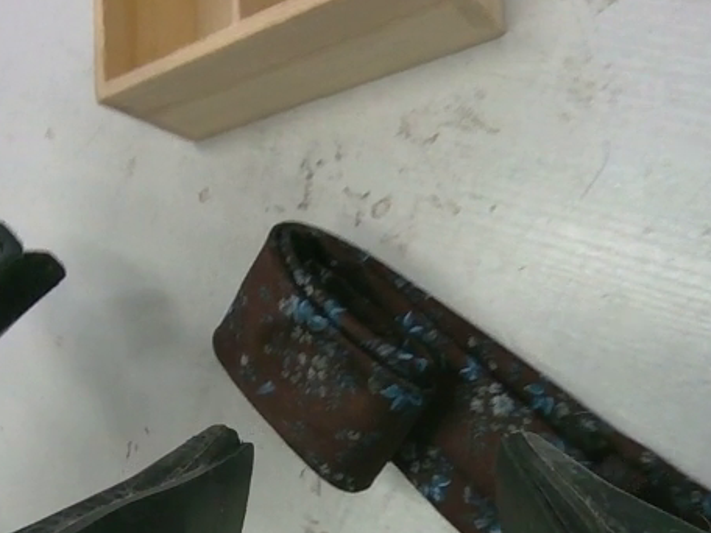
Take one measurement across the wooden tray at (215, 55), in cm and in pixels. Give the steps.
True span: about 13.6 cm
Edge pixels: (97, 62), (426, 62)
Span in pixels = 426 - 97 = 329 px
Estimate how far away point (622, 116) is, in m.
0.22
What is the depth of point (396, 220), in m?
0.26
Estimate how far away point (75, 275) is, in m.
0.37
